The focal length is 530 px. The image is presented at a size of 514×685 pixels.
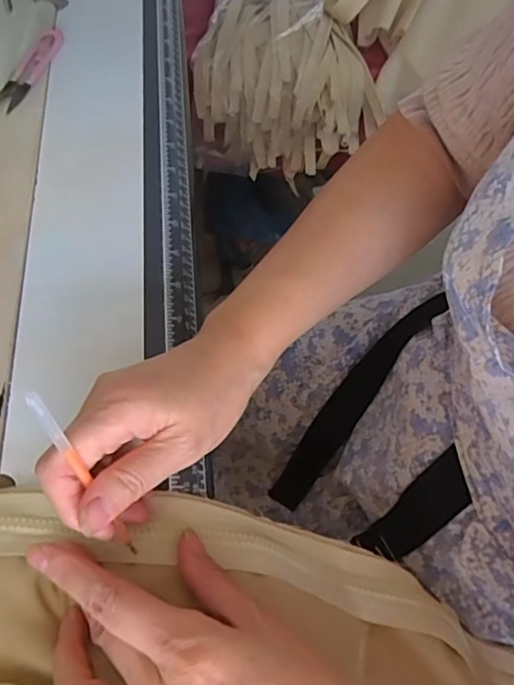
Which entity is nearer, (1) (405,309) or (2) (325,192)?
(2) (325,192)

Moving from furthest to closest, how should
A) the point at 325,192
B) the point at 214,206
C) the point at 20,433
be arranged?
the point at 214,206 > the point at 325,192 > the point at 20,433

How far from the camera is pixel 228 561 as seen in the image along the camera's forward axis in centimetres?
28.3

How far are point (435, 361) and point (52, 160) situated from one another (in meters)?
0.325

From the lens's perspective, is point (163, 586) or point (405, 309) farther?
point (405, 309)

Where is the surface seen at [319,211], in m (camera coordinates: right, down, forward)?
(0.040, -0.083, 0.332)

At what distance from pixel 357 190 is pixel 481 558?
23.8 centimetres

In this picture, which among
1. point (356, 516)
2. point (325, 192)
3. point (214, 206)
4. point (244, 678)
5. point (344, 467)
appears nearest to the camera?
point (244, 678)

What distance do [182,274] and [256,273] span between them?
0.219 feet

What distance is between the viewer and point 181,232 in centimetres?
37.1

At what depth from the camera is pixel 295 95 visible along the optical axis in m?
0.674

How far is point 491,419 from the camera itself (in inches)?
9.92

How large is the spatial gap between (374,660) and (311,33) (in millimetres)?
699

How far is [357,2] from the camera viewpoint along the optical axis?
26.68 inches

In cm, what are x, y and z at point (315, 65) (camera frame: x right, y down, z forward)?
(7.7, -36.5, 67.5)

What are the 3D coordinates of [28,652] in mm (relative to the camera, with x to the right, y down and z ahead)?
(-101, 136, 245)

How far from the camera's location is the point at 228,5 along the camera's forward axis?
693 millimetres

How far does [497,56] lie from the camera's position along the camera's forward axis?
273 mm

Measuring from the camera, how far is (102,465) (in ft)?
0.799

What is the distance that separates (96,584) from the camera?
23.0 cm

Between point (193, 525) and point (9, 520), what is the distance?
3.70 inches

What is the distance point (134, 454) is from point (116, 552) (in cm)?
5.9

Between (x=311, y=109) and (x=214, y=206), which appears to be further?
(x=214, y=206)
